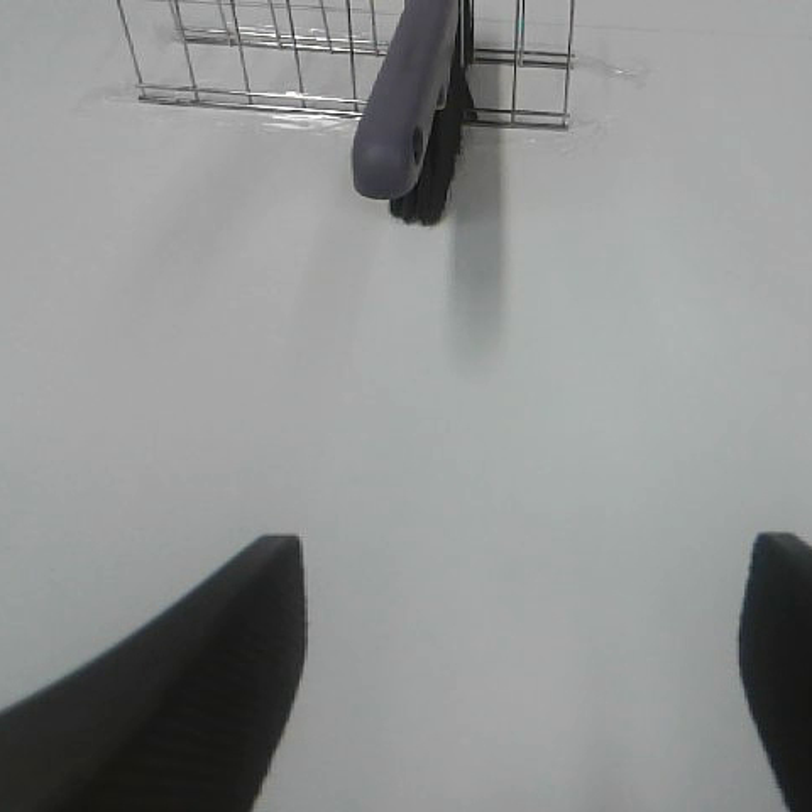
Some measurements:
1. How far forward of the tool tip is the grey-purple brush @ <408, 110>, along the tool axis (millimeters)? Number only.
283
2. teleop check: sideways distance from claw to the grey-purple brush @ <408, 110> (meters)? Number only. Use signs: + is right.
-0.044
